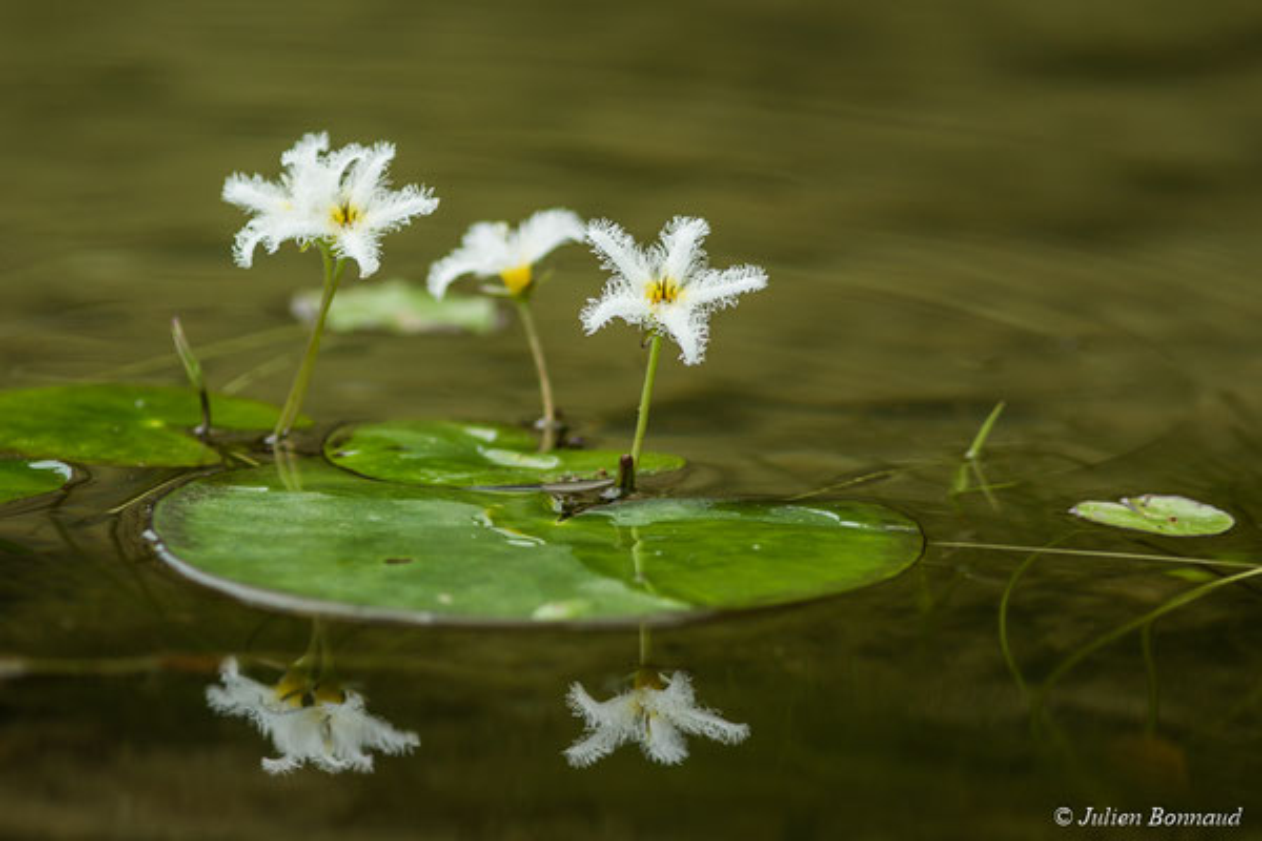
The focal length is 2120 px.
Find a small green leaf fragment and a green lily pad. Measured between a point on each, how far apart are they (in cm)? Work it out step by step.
Small green leaf fragment: pixel (1157, 516), depth ~ 26.0 cm
Green lily pad: pixel (510, 549), depth ~ 23.2 cm
Gap across the image ~ 7.8 cm
Depth gap = 26.0 - 23.2 = 2.8 cm
Straight-line distance = sqrt(gap across the image**2 + depth gap**2) = sqrt(7.8**2 + 2.8**2) = 8.3 cm
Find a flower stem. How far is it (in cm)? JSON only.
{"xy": [312, 347], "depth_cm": 26.6}
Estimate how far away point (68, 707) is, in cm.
20.7
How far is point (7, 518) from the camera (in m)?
0.246
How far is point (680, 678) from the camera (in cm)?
21.8
